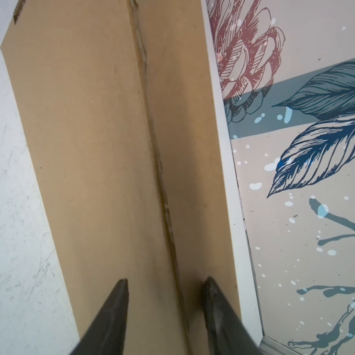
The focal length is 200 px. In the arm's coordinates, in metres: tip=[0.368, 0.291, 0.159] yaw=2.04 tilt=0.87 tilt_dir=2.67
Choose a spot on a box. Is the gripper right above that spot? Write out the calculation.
Box: pixel (82, 138)
Spot straight below the gripper: (163, 288)
Offset right in the image: about -0.020 m
Offset up in the image: about 0.069 m
Image right, in the arm's axes = (cos(yaw), sin(yaw)) = (cos(2.04), sin(2.04)) = (-0.452, 0.892)
Image up, in the arm's axes = (-sin(yaw), cos(yaw)) = (-0.892, -0.452)
Move = offset right * image right + offset up * image up = -0.020 * (-0.452, 0.892) + 0.069 * (-0.892, -0.452) = (-0.053, -0.049) m
Target = tip + move = (0.368, 0.291) + (-0.053, -0.049) = (0.315, 0.242) m
Distance to move = sqrt((-0.053)^2 + (-0.049)^2) = 0.072 m
Lined up (within 0.02 m)? 0.072 >= 0.02, so no
